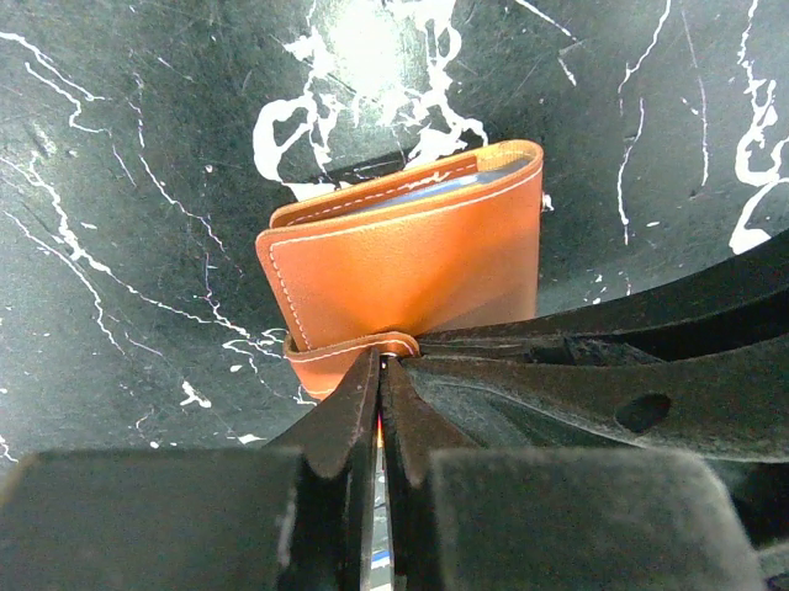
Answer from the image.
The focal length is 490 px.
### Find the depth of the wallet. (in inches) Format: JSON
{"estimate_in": 5.0}

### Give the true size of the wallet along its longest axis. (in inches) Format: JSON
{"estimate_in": 2.9}

